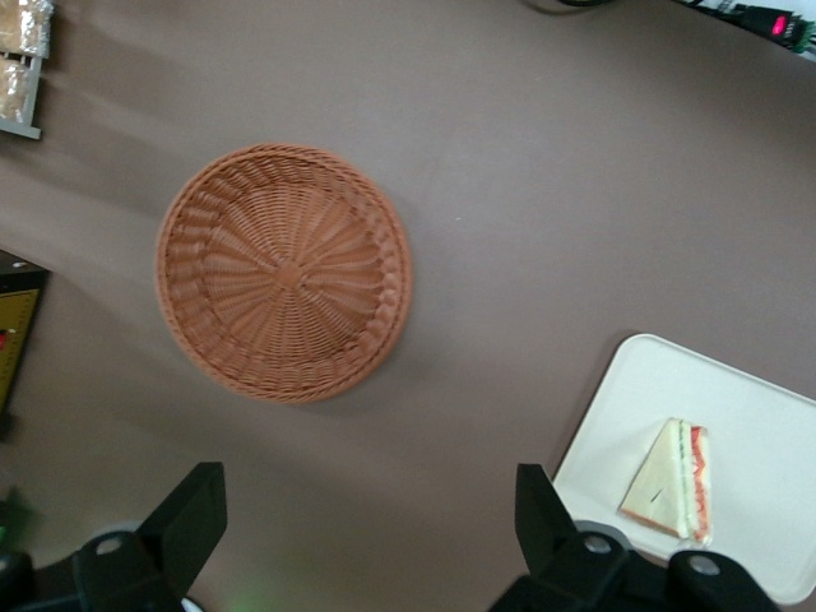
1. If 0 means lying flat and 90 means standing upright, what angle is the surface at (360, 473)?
About 0 degrees.
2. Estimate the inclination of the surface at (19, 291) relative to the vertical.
About 2 degrees.
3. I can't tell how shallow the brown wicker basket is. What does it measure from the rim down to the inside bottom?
About 4.4 cm.
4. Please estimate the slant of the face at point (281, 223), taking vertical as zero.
About 87 degrees.
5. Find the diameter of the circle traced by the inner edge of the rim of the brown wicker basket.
About 27.4 cm.
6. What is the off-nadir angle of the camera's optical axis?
About 8 degrees.
